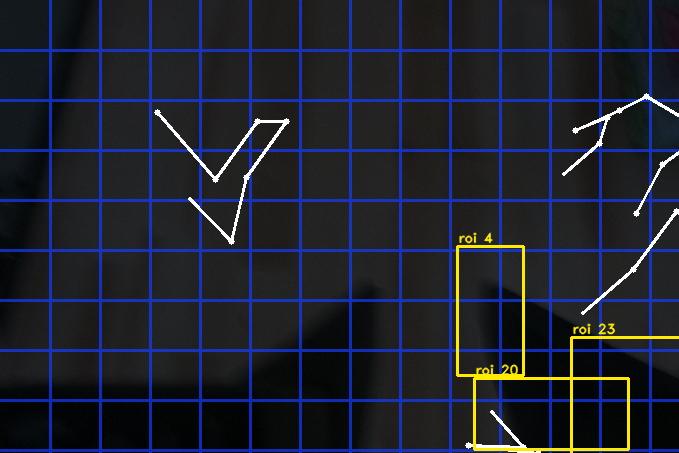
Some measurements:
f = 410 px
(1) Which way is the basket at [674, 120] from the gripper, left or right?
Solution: It's right for the basket at [674, 120].
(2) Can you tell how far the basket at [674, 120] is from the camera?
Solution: 33.2 centimetres or so.
